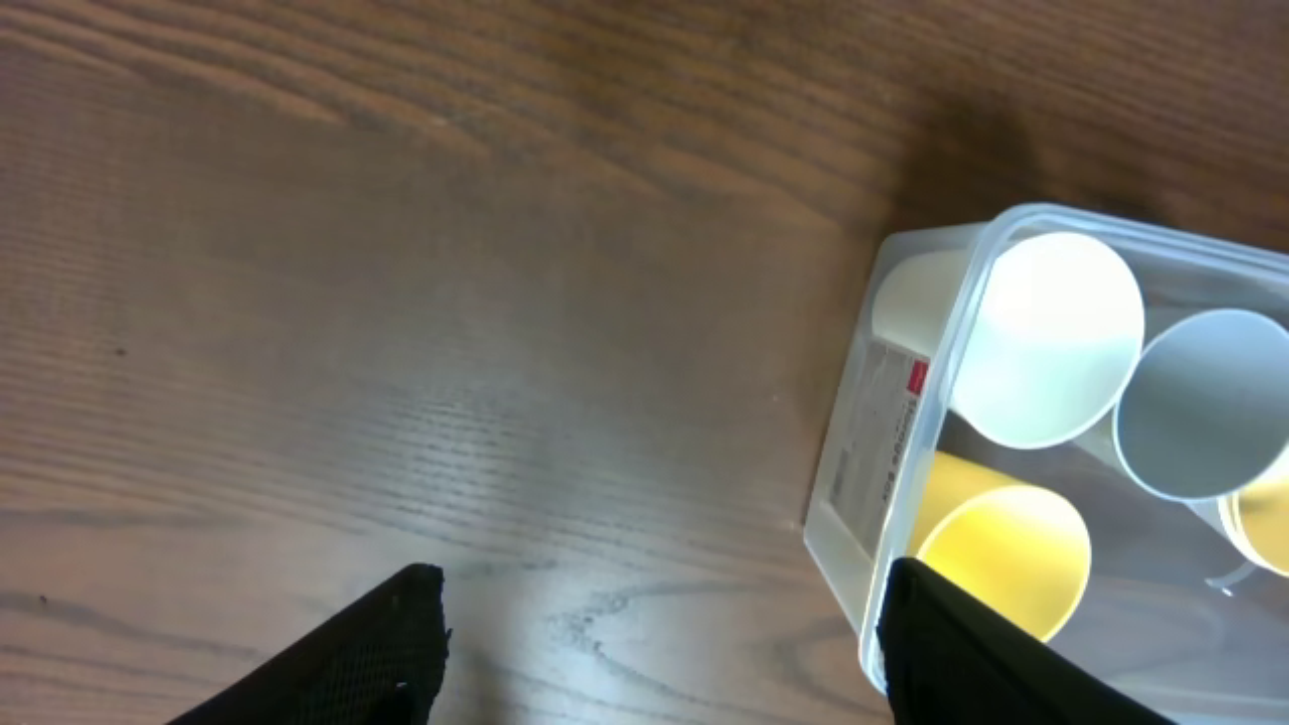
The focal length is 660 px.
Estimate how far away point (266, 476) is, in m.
0.292
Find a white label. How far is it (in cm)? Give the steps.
Position in the image: (893, 375)
Edge pixels: (852, 533), (899, 350)
Apparent size = √((899 - 852)² + (533 - 350)²) = 189 px
Physical size ≈ 7.8 cm
Depth = focal length × physical size / apparent size = 660 × 7.8 / 189 = 27.2 cm
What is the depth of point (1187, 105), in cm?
31.1
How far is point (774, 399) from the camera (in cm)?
31.6
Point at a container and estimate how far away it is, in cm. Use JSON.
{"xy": [1175, 631], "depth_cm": 38.2}
